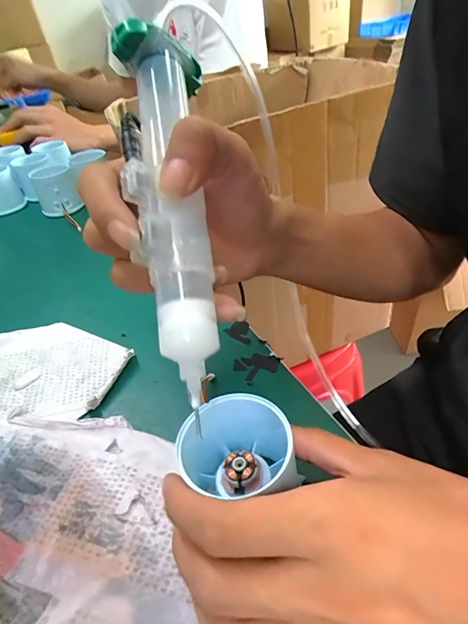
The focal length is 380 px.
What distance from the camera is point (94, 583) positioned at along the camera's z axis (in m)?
0.171

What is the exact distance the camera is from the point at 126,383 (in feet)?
0.877

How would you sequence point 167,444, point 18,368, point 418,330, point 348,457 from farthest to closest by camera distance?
1. point 418,330
2. point 18,368
3. point 167,444
4. point 348,457

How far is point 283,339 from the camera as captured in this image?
550 mm

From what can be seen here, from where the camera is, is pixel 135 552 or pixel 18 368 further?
pixel 18 368

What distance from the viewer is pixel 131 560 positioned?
0.586 ft

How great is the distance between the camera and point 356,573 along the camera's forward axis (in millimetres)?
125

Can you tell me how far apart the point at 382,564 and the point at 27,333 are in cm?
30.0

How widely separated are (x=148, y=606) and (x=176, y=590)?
0.51 inches

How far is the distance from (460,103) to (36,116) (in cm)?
66.9

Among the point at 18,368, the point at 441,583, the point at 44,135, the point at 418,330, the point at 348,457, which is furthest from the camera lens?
the point at 418,330

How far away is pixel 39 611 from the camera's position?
16.1cm

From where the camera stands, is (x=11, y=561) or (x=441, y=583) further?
(x=11, y=561)

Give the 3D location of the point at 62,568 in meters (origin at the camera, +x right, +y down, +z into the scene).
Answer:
(-0.079, 0.118, 0.175)

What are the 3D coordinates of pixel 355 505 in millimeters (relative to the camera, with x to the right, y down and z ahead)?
(41, 66, 130)

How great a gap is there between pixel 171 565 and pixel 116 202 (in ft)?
0.539

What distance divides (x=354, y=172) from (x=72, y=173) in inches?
14.15

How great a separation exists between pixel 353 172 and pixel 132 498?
16.25 inches

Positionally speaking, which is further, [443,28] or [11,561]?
[443,28]

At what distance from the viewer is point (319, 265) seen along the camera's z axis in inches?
11.07

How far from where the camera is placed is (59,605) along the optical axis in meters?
0.164

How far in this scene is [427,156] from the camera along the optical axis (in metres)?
0.285

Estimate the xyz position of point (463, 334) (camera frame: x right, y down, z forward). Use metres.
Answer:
(0.202, 0.020, 0.336)
